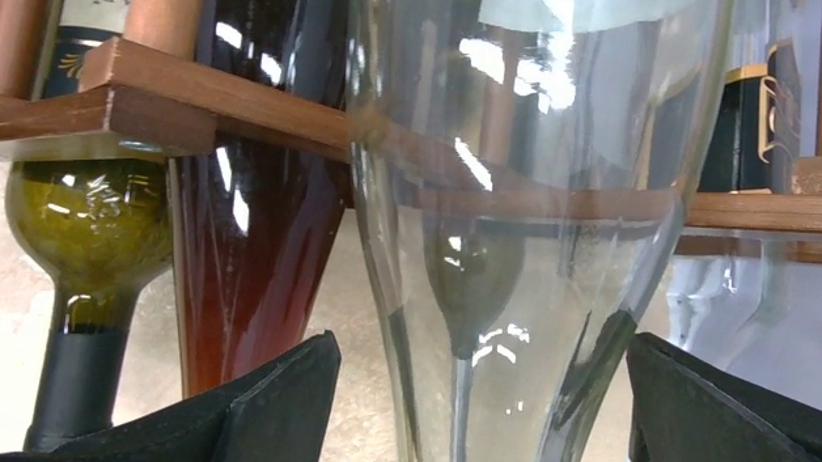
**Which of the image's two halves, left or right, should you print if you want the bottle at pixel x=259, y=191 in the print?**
Left

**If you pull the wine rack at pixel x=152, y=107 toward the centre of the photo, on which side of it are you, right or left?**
Right

